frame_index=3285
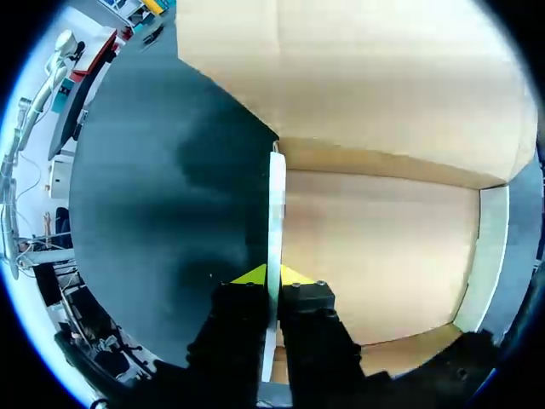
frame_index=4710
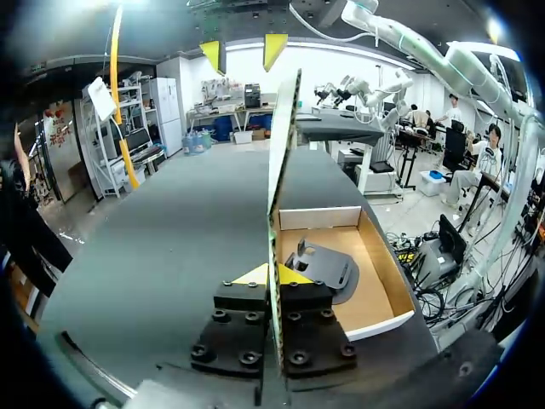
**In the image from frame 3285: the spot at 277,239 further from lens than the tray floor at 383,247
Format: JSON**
{"value": false}

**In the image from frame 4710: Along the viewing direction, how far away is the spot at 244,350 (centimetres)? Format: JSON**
{"value_cm": 4.7}

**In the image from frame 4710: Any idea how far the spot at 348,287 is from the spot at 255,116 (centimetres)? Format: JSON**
{"value_cm": 449.8}

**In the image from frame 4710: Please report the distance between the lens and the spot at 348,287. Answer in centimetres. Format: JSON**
{"value_cm": 19.0}

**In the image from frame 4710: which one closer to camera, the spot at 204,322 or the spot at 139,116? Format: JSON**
{"value": "spot at 204,322"}

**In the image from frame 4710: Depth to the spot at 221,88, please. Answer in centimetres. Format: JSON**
{"value_cm": 400.9}

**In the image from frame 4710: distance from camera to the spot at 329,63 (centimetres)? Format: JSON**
{"value_cm": 354.8}

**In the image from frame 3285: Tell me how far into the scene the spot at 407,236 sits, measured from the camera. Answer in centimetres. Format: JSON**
{"value_cm": 11.0}

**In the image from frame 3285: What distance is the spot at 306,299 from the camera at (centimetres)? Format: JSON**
{"value_cm": 6.5}

